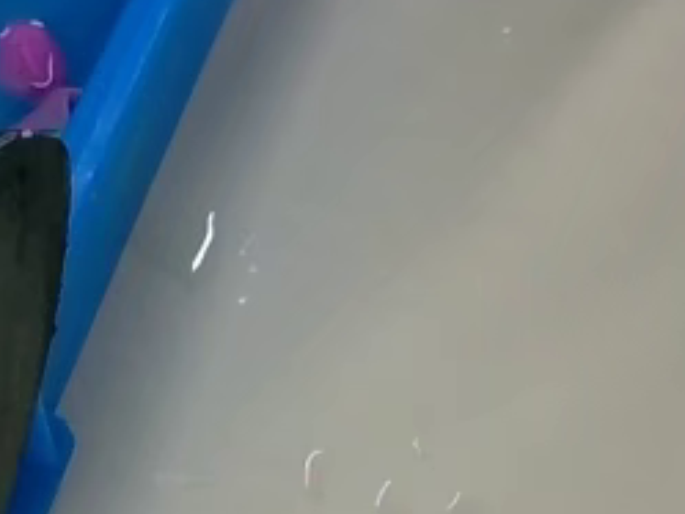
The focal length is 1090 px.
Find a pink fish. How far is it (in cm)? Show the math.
Position in the image: (28, 61)
Opposite edges: (28, 20), (28, 97)
Apparent span = 97 - 20 = 77 px
Real span: about 2.1 cm
Distance from the camera = focal length * real span / apparent span = 1090 * 2.1 / 77 = 29.7 cm
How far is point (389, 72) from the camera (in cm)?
32.4
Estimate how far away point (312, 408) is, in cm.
26.1
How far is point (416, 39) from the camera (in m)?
0.333
